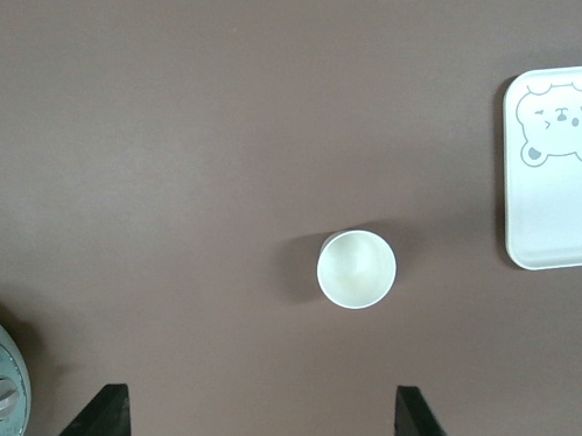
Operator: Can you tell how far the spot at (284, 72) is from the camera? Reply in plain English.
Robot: The spot at (284, 72) lies at roughly 500 millimetres from the camera.
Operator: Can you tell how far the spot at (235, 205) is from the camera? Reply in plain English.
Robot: The spot at (235, 205) lies at roughly 513 millimetres from the camera.
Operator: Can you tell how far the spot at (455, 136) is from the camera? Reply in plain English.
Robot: The spot at (455, 136) lies at roughly 510 millimetres from the camera.
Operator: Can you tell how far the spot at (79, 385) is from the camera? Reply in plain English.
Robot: The spot at (79, 385) lies at roughly 530 millimetres from the camera.
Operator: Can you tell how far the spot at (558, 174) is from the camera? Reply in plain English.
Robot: The spot at (558, 174) lies at roughly 514 millimetres from the camera.
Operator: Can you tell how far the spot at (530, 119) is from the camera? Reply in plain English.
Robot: The spot at (530, 119) lies at roughly 507 millimetres from the camera.
